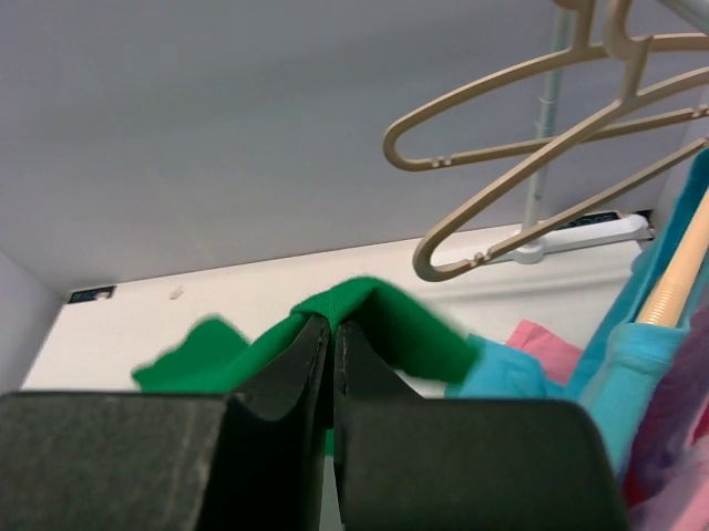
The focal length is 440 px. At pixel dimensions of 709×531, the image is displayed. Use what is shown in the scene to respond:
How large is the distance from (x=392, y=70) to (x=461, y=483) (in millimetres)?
616

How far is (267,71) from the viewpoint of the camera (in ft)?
1.894

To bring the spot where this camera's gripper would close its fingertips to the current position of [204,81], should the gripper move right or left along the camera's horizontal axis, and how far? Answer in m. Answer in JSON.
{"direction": "left", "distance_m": 0.198}

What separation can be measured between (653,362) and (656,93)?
0.875 ft

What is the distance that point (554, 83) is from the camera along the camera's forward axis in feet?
1.598

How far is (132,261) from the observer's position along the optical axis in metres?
0.859

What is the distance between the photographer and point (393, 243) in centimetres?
81.0

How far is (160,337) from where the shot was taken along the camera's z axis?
79.0 centimetres

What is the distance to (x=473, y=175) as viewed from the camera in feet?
2.300

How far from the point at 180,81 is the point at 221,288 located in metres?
0.385

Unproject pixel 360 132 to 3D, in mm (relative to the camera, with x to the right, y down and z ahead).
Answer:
(9, -208, 644)

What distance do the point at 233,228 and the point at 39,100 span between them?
0.334 m

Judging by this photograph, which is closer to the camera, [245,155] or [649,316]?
[649,316]

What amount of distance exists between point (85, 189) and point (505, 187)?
690 mm

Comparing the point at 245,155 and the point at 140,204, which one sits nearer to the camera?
the point at 245,155

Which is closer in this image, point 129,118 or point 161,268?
point 129,118

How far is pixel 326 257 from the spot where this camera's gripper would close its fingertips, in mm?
681

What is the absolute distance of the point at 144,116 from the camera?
0.625 meters

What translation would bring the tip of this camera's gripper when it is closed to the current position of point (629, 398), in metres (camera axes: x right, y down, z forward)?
(0.143, 0.047, 0.064)

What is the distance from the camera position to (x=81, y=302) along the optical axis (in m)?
0.898

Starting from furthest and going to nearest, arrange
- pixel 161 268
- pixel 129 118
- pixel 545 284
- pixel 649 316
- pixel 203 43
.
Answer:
pixel 161 268, pixel 545 284, pixel 129 118, pixel 203 43, pixel 649 316

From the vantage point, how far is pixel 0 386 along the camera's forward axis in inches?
31.14

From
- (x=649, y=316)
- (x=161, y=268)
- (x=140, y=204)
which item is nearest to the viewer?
(x=649, y=316)

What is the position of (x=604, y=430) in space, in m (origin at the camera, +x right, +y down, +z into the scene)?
(0.126, 0.081, 0.217)

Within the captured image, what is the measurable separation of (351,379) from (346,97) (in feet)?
1.912

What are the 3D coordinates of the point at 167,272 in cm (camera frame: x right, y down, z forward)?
(-38.2, 0.1, 88.4)

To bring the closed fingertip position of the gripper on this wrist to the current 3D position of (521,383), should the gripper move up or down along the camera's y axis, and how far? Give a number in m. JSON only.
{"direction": "down", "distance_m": 0.134}
